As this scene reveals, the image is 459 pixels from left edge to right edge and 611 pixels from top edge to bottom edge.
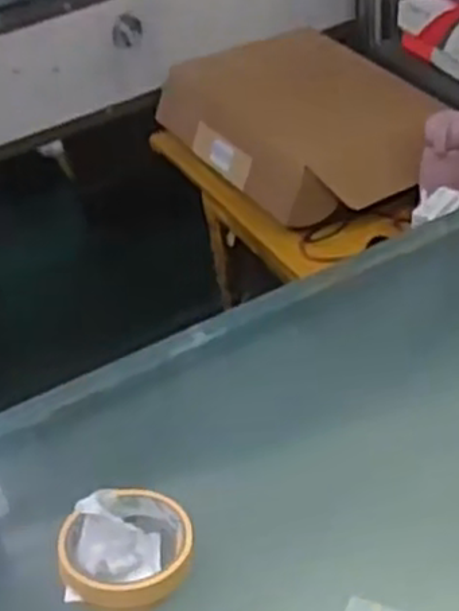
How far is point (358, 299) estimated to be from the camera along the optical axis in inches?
31.15

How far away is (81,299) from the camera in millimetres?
2070

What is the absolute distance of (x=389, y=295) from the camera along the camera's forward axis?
2.596 feet

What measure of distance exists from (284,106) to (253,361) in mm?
525

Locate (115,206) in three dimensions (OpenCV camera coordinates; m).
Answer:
(-0.248, -0.211, 2.071)

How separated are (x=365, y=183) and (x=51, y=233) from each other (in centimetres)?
103.3

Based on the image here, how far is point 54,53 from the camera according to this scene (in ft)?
4.35

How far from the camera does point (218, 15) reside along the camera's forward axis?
1371 millimetres

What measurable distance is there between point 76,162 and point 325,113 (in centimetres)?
93.3

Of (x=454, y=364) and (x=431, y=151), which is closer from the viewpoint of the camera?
(x=454, y=364)

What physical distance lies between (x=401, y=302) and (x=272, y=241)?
0.41 m

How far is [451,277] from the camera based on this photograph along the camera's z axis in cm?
78.5

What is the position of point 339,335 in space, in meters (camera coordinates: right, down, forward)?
(0.100, 0.028, 0.794)

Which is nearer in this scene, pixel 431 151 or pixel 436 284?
pixel 436 284

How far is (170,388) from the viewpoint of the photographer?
2.540 feet

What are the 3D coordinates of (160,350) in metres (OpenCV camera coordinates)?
(-0.060, 0.042, 0.800)

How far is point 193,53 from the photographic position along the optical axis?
1386 mm

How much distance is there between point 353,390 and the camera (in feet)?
2.62

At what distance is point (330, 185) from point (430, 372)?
1.281 ft

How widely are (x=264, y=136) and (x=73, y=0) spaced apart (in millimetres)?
341
